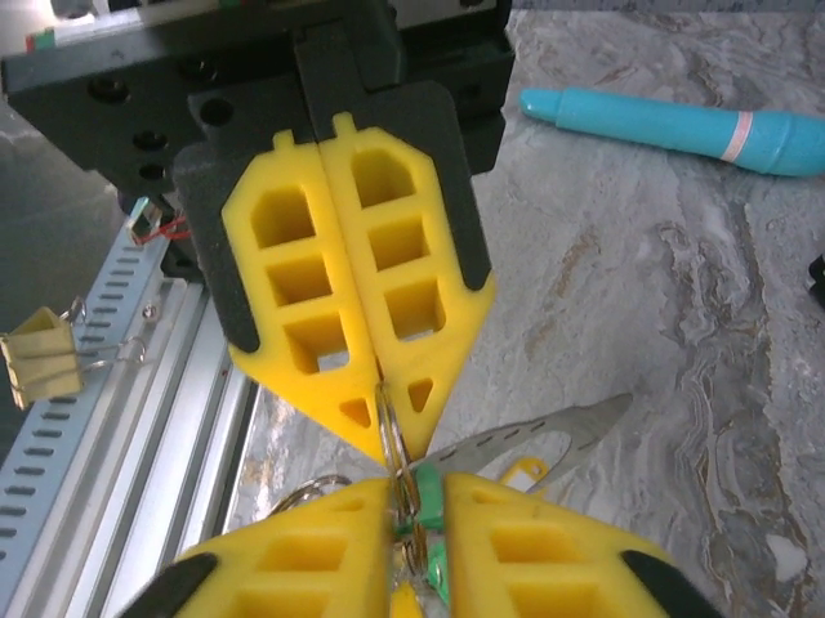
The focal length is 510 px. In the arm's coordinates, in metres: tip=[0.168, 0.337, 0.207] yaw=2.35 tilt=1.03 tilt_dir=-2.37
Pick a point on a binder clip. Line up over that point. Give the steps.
Binder clip: pixel (41, 353)
Going straight down, the gripper lands at: (417, 590)
Offset right in the image ~ -0.208 m
Offset up in the image ~ 0.117 m
Image right, in the arm's axes = (cos(yaw), sin(yaw)) = (cos(2.35), sin(2.35)) = (-0.703, 0.711)
Image up, in the arm's axes = (-sin(yaw), cos(yaw)) = (-0.711, -0.703)
Move = offset right * image right + offset up * image up = -0.208 * (-0.703, 0.711) + 0.117 * (-0.711, -0.703) = (0.063, -0.230) m
Target = tip + move = (0.168, 0.337) + (0.063, -0.230) = (0.231, 0.107) m
Length of the move = sqrt(0.063**2 + (-0.230)**2) = 0.238 m
Already lined up (within 0.02 m)? 0.238 >= 0.02, so no
